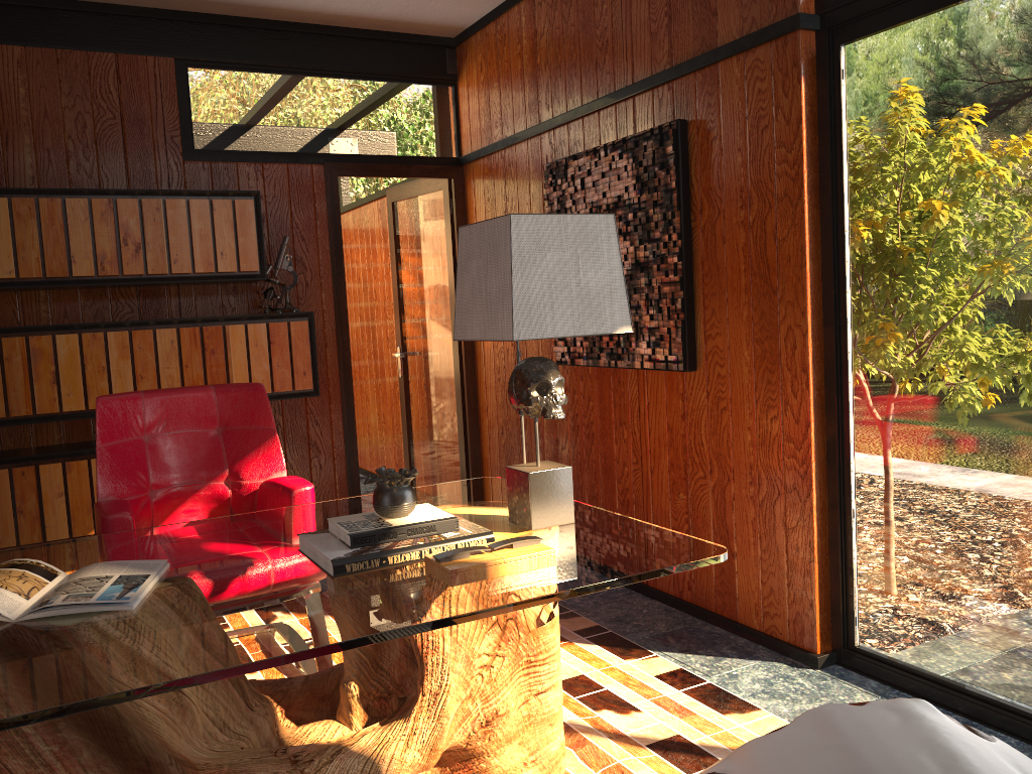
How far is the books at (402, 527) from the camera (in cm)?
203.2
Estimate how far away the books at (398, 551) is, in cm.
201.8
